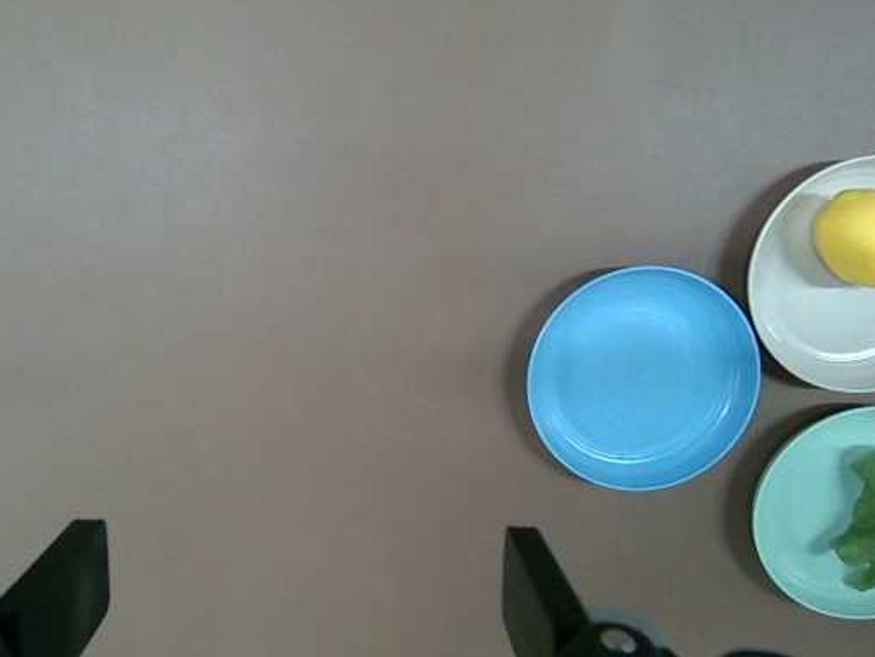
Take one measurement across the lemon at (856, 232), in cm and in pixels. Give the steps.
True span ≈ 7.2 cm
Edges: (856, 190), (856, 284)
Span in pixels = 284 - 190 = 94 px
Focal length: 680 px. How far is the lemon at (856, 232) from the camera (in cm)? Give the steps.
Distance from the camera = focal length · true span / span in pixels = 680 · 7.2 / 94 = 52.1 cm
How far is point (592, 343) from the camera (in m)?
0.57
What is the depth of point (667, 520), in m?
0.60
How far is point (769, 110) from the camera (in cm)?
55.5
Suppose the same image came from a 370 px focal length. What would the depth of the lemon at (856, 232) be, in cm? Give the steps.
Distance from the camera = focal length · true span / span in pixels = 370 · 7.2 / 94 = 28.3 cm
